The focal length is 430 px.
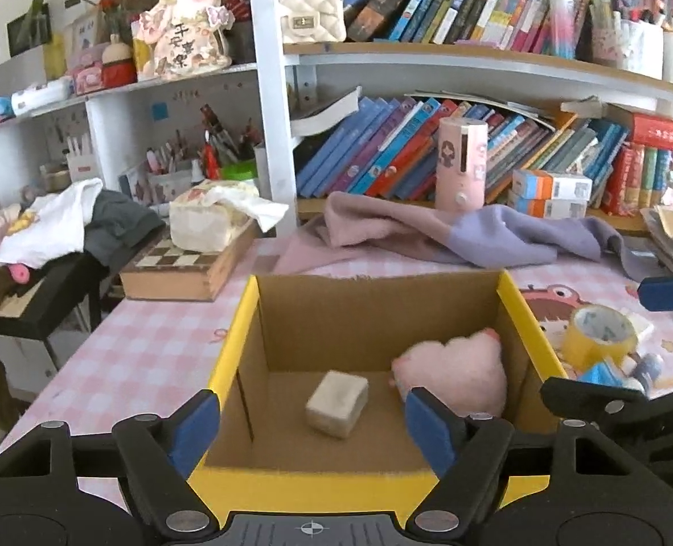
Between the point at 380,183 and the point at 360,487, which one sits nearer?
the point at 360,487

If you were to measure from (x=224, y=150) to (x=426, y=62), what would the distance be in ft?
1.45

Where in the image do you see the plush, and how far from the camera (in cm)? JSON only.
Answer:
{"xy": [455, 371], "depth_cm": 33.0}

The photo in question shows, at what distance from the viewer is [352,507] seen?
20.3cm

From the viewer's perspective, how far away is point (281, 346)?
0.41m

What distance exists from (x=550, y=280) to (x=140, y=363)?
0.57 metres

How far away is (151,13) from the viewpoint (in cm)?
54.9

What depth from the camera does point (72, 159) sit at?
2.715 ft

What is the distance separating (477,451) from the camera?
80 mm

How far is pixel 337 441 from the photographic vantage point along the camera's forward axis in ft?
1.14

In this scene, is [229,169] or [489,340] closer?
[489,340]

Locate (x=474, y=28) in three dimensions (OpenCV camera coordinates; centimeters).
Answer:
(23.6, -41.4, 60.6)

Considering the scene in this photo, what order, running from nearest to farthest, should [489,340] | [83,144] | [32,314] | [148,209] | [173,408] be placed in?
[489,340], [173,408], [32,314], [148,209], [83,144]

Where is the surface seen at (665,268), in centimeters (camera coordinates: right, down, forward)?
(56.9, -1.6, 57.0)

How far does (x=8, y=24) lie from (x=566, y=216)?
59.41 inches

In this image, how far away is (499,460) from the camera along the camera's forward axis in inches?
2.98

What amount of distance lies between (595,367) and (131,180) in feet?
3.02

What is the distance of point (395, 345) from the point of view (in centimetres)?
40.2
